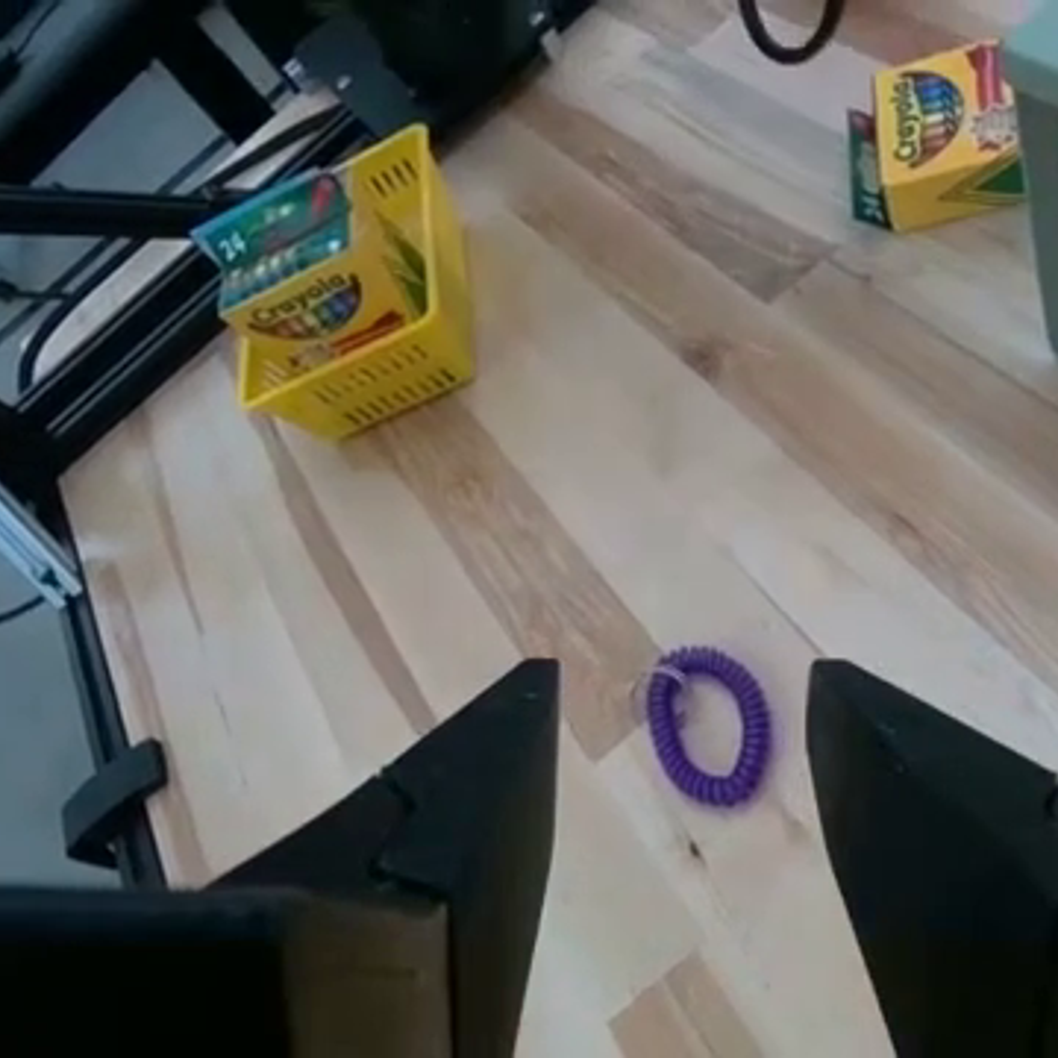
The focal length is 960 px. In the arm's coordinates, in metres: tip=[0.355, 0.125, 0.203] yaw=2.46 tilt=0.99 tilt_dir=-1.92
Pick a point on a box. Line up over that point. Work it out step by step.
Box: pixel (936, 171)
Going straight down, the gripper lands at: (963, 951)
Offset right in the image ~ 0.048 m (measured in the arm's xy plane; from this camera angle, the point appears left of the landing spot)
Offset up in the image ~ 0.282 m
Image right, in the arm's axes = (cos(yaw), sin(yaw)) = (cos(2.46), sin(2.46)) = (-0.777, 0.630)
Image up, in the arm's axes = (-sin(yaw), cos(yaw)) = (-0.630, -0.777)
Move = offset right * image right + offset up * image up = 0.048 * (-0.777, 0.630) + 0.282 * (-0.630, -0.777) = (-0.215, -0.189) m
Goal = tip + move = (0.355, 0.125) + (-0.215, -0.189) = (0.140, -0.064) m
Distance to move = sqrt((-0.215)**2 + (-0.189)**2) = 0.286 m
Lined up to begin with (within 0.02 m)? 0.286 >= 0.02, so no
